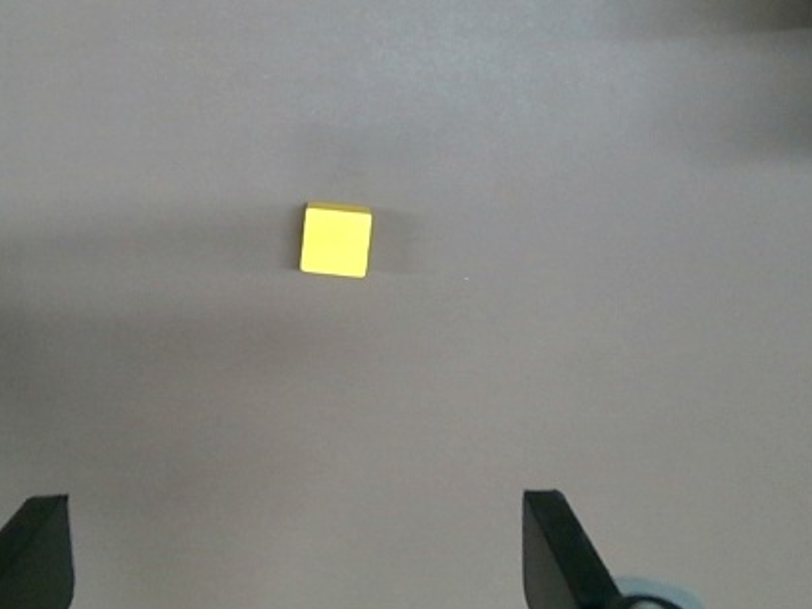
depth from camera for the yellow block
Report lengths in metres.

0.578 metres.

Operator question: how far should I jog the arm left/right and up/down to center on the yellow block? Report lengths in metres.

0.006 metres to the right, then 0.010 metres up.

